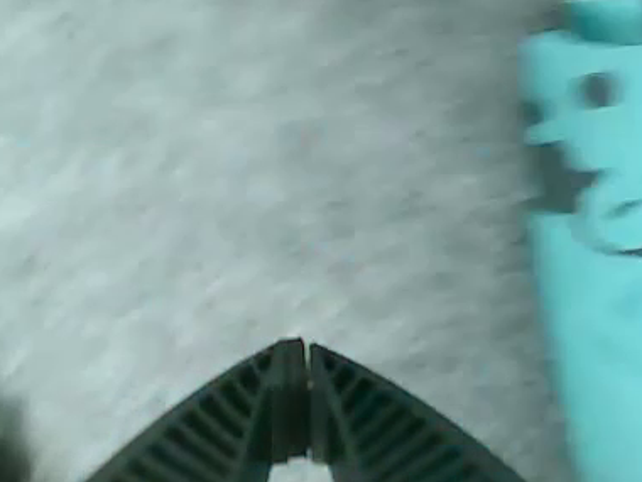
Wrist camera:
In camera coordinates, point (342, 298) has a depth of 23 centimeters.
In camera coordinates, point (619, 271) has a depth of 21 centimeters.
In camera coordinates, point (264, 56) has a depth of 21 centimeters.
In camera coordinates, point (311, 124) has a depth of 21 centimeters.
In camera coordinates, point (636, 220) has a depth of 20 centimeters.
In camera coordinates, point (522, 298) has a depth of 23 centimeters.
